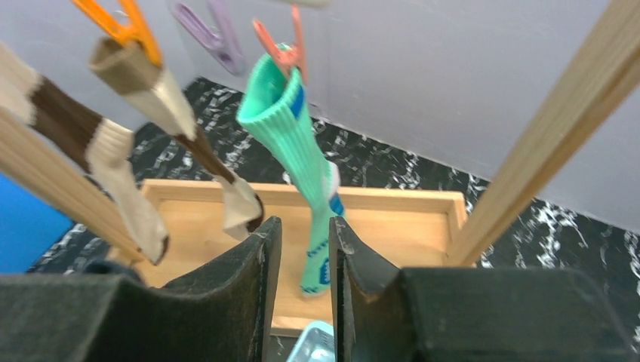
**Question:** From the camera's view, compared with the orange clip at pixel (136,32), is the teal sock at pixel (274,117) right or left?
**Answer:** Right

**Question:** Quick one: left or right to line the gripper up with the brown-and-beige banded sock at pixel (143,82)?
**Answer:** Left

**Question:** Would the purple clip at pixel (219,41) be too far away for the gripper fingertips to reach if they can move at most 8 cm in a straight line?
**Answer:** Yep

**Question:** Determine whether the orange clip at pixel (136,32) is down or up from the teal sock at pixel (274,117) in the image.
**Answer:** Up

